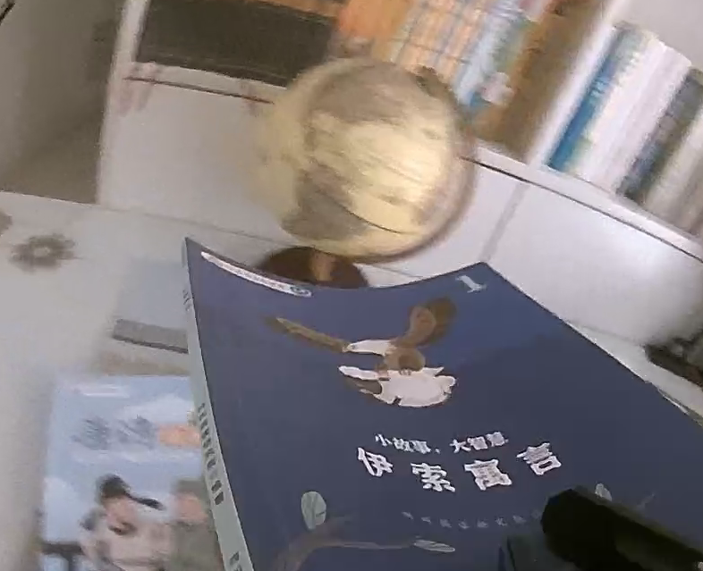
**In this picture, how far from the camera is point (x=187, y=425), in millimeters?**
404 mm.

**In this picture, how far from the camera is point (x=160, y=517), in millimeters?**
331 mm.

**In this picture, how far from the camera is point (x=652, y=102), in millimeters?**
609 mm.

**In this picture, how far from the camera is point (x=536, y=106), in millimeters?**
607 mm.

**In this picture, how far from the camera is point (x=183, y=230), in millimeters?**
638 mm.

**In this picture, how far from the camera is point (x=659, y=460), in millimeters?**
141 mm.

